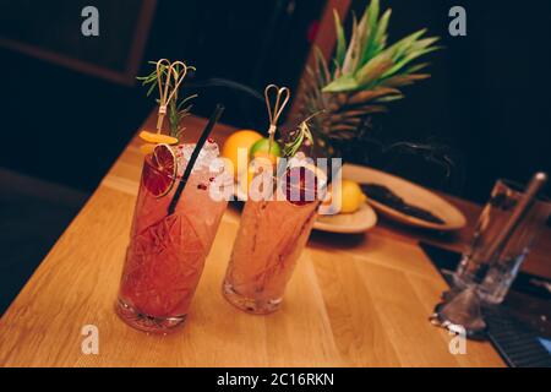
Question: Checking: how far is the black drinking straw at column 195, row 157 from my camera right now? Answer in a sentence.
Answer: It's about 570 millimetres away.

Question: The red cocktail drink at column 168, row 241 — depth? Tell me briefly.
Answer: 615 millimetres.

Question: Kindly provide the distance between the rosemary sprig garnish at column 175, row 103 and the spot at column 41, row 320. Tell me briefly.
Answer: About 194 millimetres, straight-line.

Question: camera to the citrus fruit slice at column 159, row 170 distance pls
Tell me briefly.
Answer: 598 millimetres or so.

